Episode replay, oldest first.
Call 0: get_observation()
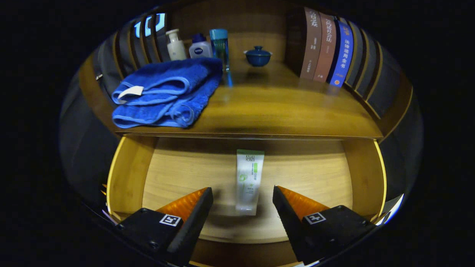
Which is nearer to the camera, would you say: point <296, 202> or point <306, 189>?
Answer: point <296, 202>
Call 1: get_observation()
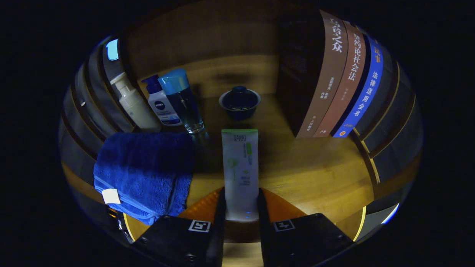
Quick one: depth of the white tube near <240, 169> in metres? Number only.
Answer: 0.115
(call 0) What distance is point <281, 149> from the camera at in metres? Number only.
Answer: 0.257
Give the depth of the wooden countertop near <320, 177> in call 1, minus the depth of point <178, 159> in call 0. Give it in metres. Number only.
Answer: -0.100
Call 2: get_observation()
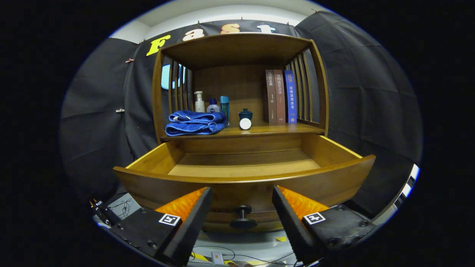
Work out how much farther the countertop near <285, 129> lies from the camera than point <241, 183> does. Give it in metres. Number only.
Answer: 0.240
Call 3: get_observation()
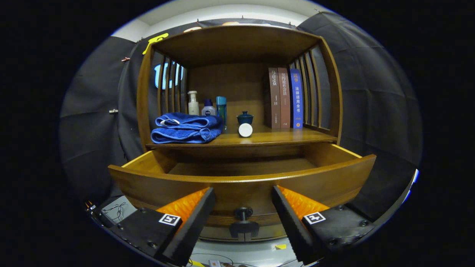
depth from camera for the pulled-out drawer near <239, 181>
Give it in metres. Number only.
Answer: 0.132
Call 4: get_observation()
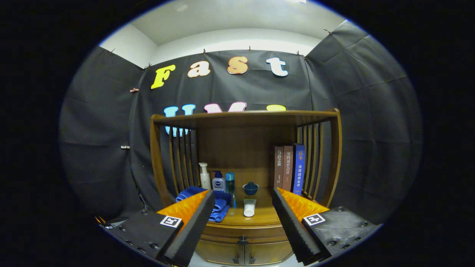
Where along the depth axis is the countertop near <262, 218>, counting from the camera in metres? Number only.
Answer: 0.324
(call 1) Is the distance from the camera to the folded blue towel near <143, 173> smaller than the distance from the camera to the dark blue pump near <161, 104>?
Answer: yes
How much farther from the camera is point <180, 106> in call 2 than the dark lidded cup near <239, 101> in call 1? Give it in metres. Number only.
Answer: 0.303
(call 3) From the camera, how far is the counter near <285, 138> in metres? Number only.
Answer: 0.305
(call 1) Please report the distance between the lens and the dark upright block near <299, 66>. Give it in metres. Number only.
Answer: 0.147
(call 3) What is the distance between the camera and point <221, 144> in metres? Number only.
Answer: 0.277
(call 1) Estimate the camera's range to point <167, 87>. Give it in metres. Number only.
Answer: 0.146
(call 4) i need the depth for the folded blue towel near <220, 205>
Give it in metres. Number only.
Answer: 0.346
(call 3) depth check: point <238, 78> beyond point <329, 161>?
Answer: yes
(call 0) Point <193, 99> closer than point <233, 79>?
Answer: yes
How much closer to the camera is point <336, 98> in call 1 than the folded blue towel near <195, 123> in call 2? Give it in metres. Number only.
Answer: 0.234
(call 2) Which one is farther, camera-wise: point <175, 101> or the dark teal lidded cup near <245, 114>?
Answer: dark teal lidded cup near <245, 114>
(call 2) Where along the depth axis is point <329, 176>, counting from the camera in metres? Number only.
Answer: 0.128
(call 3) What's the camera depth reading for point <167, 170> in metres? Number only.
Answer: 0.343
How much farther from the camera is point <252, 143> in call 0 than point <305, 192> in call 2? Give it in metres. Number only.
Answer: 0.137
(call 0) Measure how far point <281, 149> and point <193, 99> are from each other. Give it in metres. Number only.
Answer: 0.206
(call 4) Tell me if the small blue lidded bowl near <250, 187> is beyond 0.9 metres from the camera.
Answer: no
